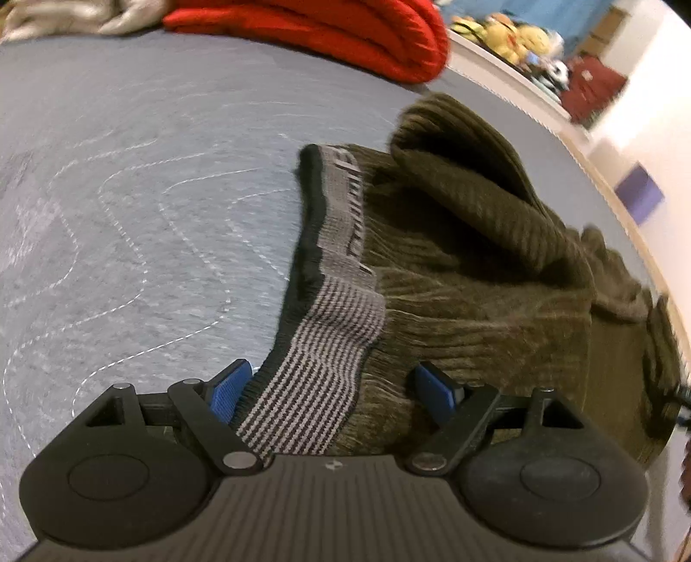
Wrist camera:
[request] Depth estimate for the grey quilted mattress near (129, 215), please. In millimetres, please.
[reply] about 191 mm
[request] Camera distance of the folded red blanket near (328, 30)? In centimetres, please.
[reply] about 48.6 cm
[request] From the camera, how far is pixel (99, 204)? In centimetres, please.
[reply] about 18.6 cm
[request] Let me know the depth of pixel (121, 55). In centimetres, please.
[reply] about 33.2 cm
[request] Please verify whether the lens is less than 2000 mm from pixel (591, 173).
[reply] yep
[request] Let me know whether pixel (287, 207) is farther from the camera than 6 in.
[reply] yep
